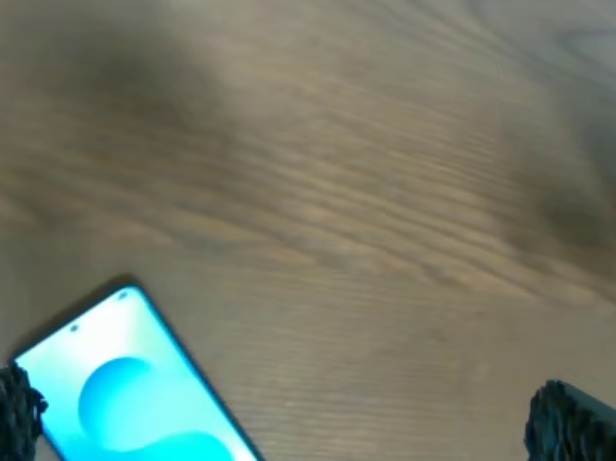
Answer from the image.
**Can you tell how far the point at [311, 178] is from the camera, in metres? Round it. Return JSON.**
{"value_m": 0.35}

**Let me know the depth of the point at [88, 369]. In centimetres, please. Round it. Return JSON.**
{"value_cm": 26}

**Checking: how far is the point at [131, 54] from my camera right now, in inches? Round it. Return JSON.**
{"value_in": 12}

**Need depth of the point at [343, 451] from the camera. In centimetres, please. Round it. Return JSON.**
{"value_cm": 32}

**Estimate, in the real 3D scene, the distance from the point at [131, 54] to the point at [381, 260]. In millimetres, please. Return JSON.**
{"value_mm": 202}

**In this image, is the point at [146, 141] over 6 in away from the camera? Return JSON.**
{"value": true}

